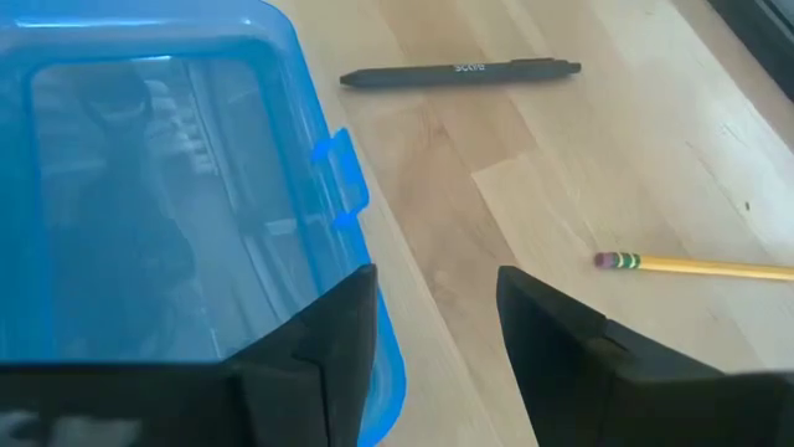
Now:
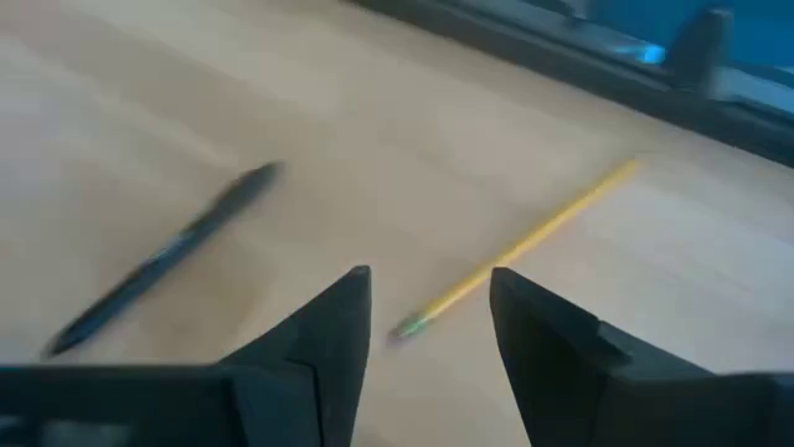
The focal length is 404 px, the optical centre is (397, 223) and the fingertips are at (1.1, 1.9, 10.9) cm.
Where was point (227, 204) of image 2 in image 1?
[520, 70]
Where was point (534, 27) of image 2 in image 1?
out of view
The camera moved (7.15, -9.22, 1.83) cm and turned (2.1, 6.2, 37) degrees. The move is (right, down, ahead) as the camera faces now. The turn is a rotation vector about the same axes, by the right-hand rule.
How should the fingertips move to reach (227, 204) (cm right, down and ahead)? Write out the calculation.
Match in image 1: (520, 70)
Lens distortion: small
Corrected for the turn = (520, 70) rotated by (-2.1, -6.2, -37) degrees = (367, 59)
Disparity in y = 59 - 204 = -145 px
Pixels from centre = 59 - 223 = -164 px
Depth = (focal length * move down - pixels from centre * move ahead) / disparity = (404 * (-9.22) - (-164) * 1.83) / (-145) = (-3724.88 - (-300.12)) / (-145) = -3424.76 / (-145) = 23.6 cm
Right of the camera = (x - centre x) * depth / focal length = (227 - 397) * 23.6 / 404 = -9.9 cm
Down from the camera = (y - centre y) * depth / focal length = (204 - 223) * 23.6 / 404 = -1.1 cm
Offset = (right, down, depth) - fingertips = (-9.9, -1.1, 23.6) - (1.1, 1.9, 10.9) = (-11.0, -3.0, 12.7) cm
Between the fingers? no
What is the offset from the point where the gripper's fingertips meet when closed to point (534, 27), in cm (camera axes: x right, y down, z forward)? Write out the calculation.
Match in image 1: out of view, so can't triangulate
Depth ≈ 27.9 cm
Right of the camera ≈ 9.5 cm
Down from the camera ≈ -13.7 cm
Offset = (right, down, depth) - fingertips = (9.5, -13.7, 27.9) - (1.1, 1.9, 10.9) = (8.4, -15.6, 17.0) cm
Between the fingers? no
